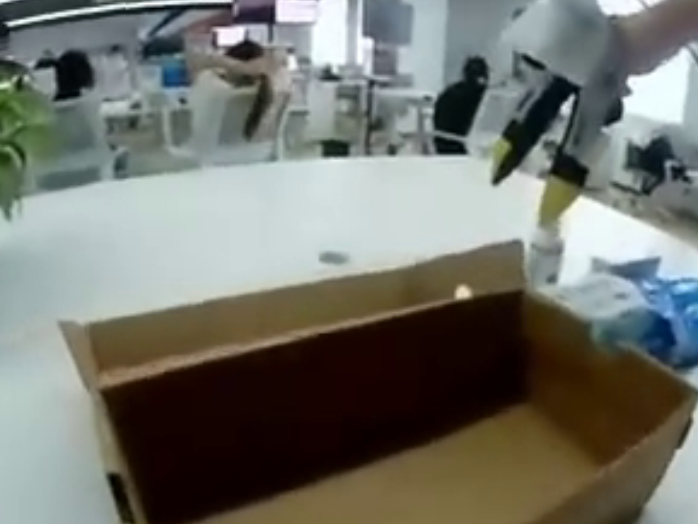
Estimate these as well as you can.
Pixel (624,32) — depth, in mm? 331 millimetres
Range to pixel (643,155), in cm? 423.7 centimetres
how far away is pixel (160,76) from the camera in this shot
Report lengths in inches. 201.7 inches
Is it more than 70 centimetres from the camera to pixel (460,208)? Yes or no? Yes
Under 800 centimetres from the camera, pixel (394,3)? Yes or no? Yes
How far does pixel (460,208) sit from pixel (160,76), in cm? 522.2 centimetres
